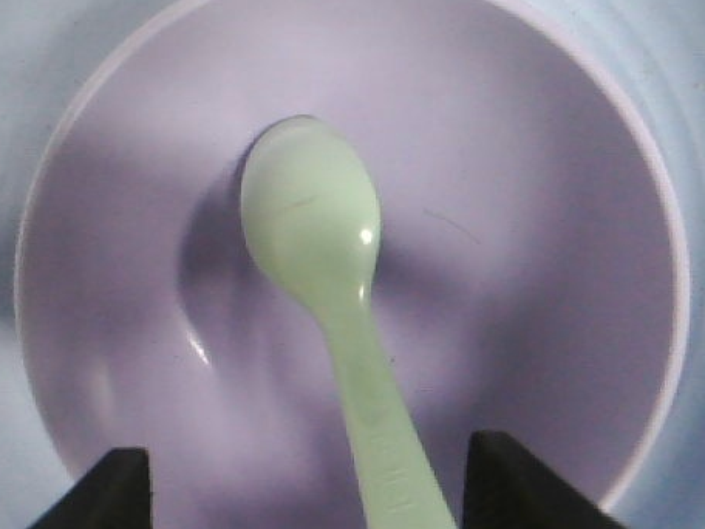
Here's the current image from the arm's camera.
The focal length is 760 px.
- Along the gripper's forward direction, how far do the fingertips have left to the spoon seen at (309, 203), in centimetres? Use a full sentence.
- The axial distance from the jaws to the spoon seen at (309, 203) is 7.7 centimetres.
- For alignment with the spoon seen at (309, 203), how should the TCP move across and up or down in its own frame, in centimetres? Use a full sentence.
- In gripper coordinates, pointing the fingers straight at the spoon seen at (309, 203) calls for a shift of 0.3 centimetres to the right and 2.6 centimetres up.
